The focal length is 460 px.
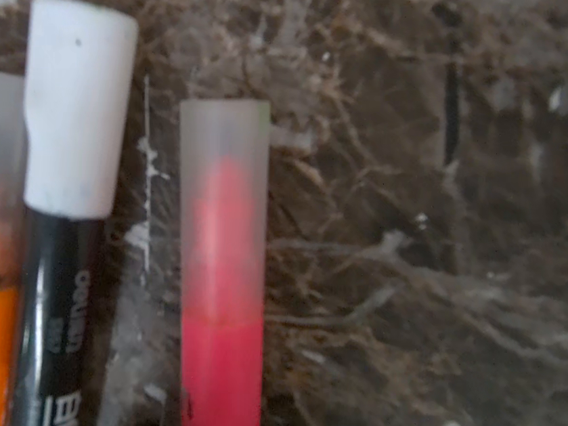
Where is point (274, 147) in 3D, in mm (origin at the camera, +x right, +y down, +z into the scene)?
(-3, -11, 86)

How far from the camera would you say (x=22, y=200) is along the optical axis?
0.072m

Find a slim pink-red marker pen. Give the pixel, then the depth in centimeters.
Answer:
(221, 372), 7.7 centimeters

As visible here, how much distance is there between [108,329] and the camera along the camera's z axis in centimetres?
8.9

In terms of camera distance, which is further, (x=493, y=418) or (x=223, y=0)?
(x=493, y=418)

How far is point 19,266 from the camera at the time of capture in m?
0.073

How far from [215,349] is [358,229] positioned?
3.4cm

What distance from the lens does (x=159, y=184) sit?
0.085m

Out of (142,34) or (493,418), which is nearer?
(142,34)

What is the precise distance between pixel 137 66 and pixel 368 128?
0.044 metres

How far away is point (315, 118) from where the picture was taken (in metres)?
0.086

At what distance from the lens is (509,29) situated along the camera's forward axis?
0.087 meters

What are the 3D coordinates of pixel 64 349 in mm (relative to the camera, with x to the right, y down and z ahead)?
(-39, 23, 75)

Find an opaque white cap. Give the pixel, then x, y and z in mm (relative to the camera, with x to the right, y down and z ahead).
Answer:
(81, 112), at (-32, -15, 67)

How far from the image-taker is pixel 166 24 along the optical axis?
0.080 meters

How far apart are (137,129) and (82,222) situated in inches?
0.80

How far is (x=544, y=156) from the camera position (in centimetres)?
9.2

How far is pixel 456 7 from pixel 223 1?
0.040 m
